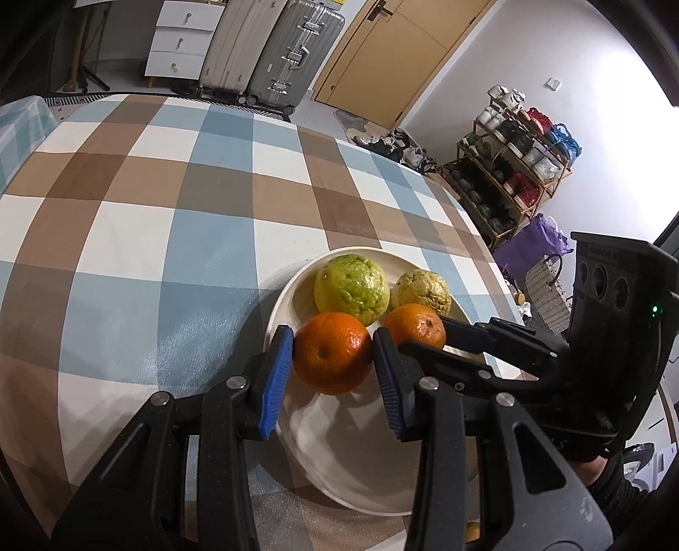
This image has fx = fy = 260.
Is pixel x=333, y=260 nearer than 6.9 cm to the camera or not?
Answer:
No.
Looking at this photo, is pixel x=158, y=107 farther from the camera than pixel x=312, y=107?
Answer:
No.
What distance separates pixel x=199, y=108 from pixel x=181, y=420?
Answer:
34.5 cm.
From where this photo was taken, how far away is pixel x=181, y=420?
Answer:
6.1 cm.
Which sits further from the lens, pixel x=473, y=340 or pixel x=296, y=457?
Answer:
Pixel x=473, y=340.
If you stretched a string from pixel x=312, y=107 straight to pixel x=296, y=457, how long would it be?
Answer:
216.9 cm.
